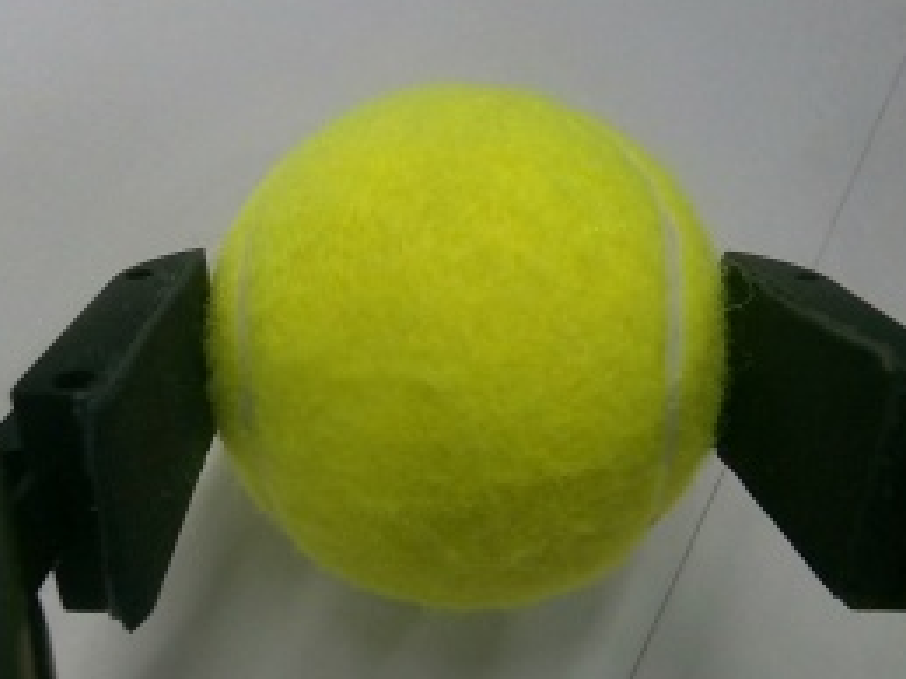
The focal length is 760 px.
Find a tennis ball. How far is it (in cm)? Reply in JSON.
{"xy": [466, 323], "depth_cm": 7.7}
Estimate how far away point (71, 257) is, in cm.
13.2
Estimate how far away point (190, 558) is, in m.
0.113
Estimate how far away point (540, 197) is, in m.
0.079
